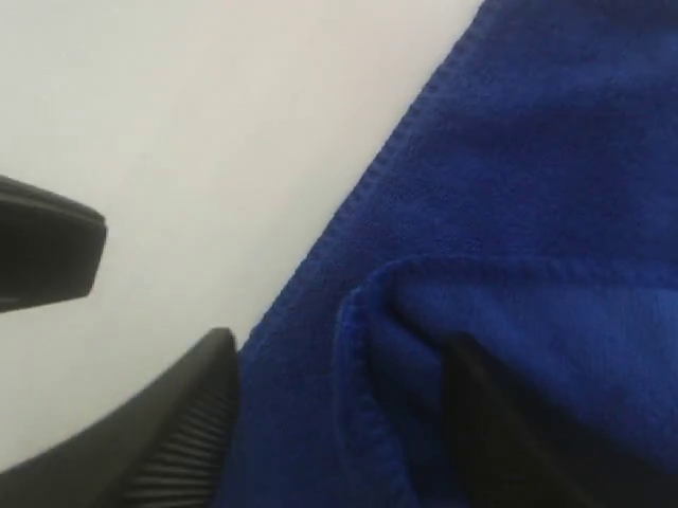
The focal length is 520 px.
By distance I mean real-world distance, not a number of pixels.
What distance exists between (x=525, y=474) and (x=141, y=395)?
0.197 ft

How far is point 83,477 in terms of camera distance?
6.3 centimetres

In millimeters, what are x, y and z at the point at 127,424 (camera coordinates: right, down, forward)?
(-31, 28, 77)

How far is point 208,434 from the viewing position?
0.10 m

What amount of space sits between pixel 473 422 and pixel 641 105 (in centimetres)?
9.0

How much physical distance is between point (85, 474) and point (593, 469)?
6.4cm

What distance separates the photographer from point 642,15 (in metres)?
0.13

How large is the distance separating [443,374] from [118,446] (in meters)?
0.07

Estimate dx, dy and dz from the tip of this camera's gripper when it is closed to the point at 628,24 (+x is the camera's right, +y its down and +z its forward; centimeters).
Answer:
(7.5, -8.5, 1.4)

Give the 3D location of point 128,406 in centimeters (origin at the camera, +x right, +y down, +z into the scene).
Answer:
(-3.3, 2.8, 8.3)

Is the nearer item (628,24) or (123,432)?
(123,432)

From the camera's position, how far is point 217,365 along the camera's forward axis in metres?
0.10

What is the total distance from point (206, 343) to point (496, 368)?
57mm

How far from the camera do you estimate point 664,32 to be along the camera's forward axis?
0.430ft

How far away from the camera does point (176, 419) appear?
0.260 ft

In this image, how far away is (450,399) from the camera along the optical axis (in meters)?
0.11

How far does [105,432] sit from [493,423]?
59 mm

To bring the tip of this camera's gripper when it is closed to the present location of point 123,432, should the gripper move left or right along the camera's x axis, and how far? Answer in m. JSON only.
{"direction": "left", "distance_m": 0.030}

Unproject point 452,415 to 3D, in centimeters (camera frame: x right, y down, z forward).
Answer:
(2.3, 3.7, 10.7)

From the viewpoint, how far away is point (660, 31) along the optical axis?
5.17 inches

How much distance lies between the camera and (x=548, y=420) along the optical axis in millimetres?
81
